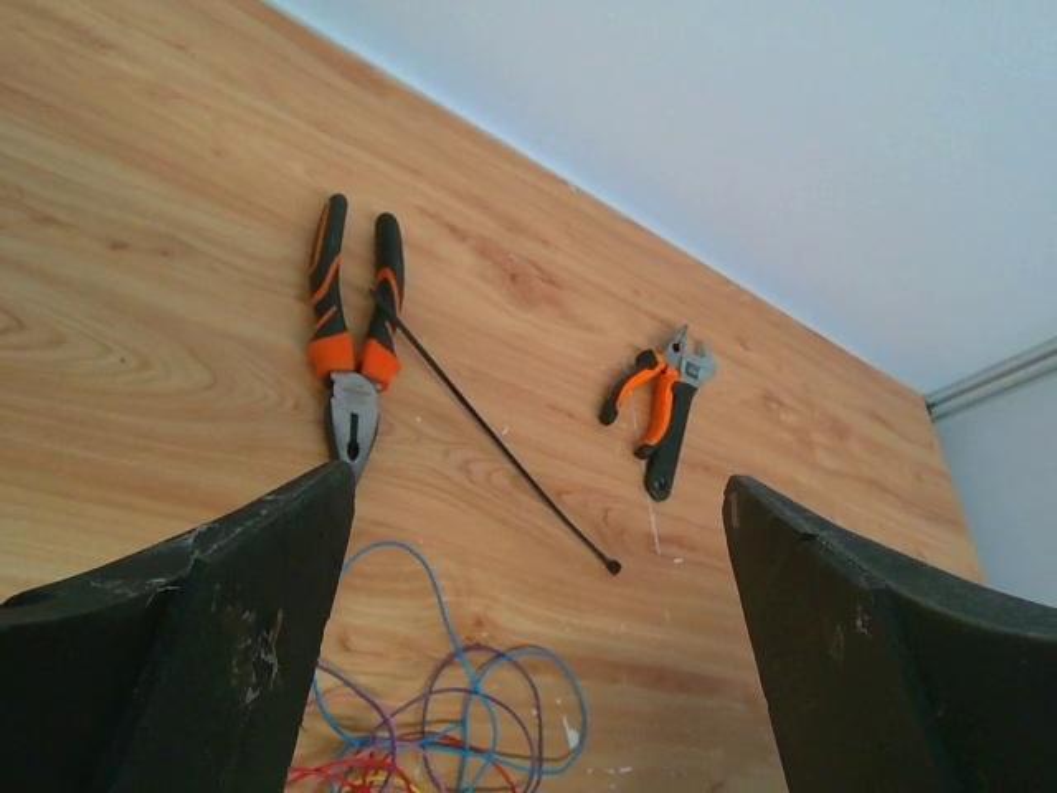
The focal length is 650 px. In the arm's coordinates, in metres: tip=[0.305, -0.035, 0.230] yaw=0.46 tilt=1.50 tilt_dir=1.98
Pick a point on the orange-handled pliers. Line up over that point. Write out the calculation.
Orange-handled pliers: at (332, 347)
Spot straight below the gripper: (290, 661)
Error right in the image ≈ -0.021 m, ignoring height (the point only appears right of the landing spot because of the viewpoint)
Error up in the image ≈ 0.163 m
Image right, in the arm's axes = (cos(yaw), sin(yaw)) = (cos(0.46), sin(0.46)) = (0.896, 0.444)
Image up, in the arm's axes = (-sin(yaw), cos(yaw)) = (-0.444, 0.896)
Move = error right · image right + error up · image up = -0.021 · (0.896, 0.444) + 0.163 · (-0.444, 0.896) = (-0.091, 0.137) m
New position = tip + move = (0.305, -0.035) + (-0.091, 0.137) = (0.214, 0.102) m
Distance to move = √((-0.091)² + 0.137²) = 0.164 m
Lined up to begin with (within 0.02 m)? 0.164 ≥ 0.02, so no
